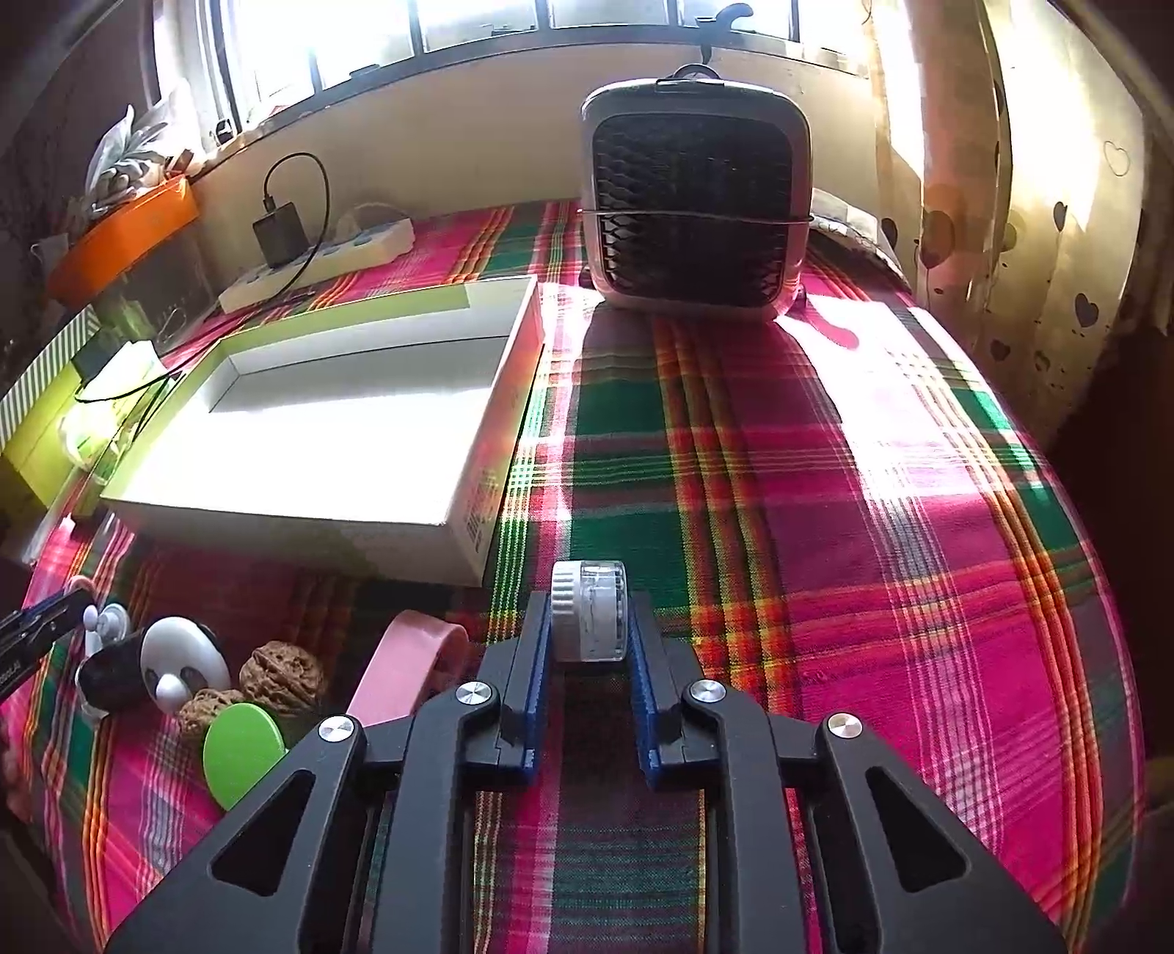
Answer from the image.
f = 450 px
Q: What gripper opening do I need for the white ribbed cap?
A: 20 millimeters
